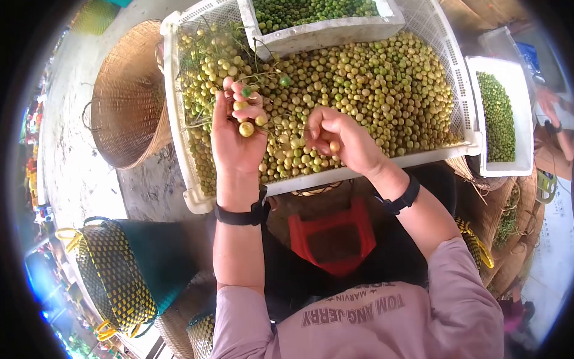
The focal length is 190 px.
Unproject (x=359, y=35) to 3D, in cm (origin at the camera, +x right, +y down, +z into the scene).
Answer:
(14.4, -31.0, 28.7)

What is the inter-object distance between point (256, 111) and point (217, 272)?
28.2cm

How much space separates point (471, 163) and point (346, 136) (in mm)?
705

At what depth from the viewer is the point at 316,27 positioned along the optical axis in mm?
253

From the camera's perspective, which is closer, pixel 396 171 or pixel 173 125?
pixel 396 171

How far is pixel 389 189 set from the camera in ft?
0.856

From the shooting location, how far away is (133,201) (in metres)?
1.114

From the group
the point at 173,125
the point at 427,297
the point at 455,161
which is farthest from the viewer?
the point at 455,161

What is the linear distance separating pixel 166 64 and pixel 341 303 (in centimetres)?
66.2

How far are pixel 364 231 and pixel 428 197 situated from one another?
0.462 m

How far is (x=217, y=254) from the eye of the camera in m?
0.291

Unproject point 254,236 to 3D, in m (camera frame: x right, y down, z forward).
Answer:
(-0.054, 0.091, 0.287)

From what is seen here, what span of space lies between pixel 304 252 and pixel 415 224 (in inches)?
18.84

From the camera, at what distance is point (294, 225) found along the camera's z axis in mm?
881

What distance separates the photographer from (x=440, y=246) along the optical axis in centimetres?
22.2

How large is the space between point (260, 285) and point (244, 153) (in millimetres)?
257

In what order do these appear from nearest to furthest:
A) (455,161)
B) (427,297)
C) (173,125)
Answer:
(427,297)
(173,125)
(455,161)

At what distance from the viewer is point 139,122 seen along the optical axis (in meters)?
0.781

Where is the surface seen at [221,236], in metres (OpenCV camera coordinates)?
(-0.105, 0.089, 0.276)

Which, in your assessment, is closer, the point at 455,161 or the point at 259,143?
the point at 259,143

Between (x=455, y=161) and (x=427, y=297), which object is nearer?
(x=427, y=297)

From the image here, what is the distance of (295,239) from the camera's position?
2.520ft

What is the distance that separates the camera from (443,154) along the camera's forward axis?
330 millimetres
